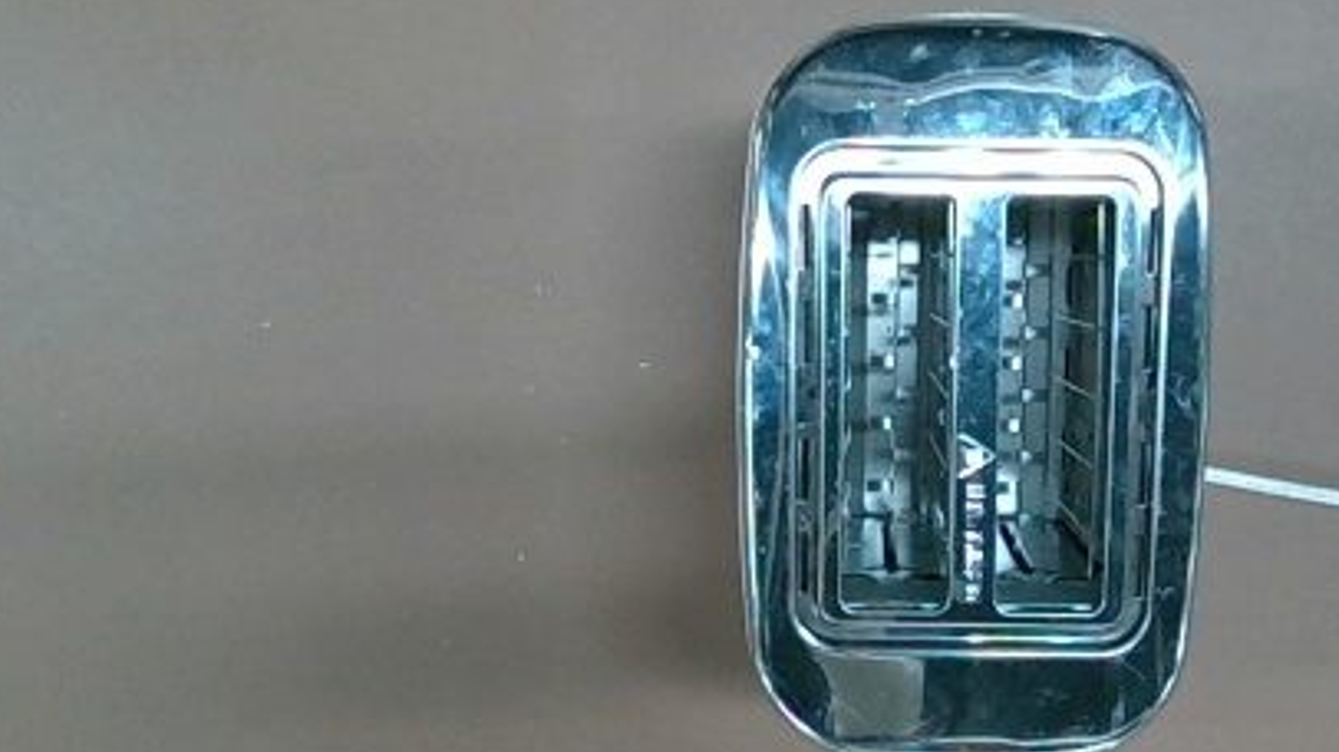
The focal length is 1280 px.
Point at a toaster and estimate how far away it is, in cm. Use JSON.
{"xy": [977, 420], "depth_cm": 41.7}
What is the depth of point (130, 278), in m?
0.586
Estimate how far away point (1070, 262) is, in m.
0.435
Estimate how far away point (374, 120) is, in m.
0.582
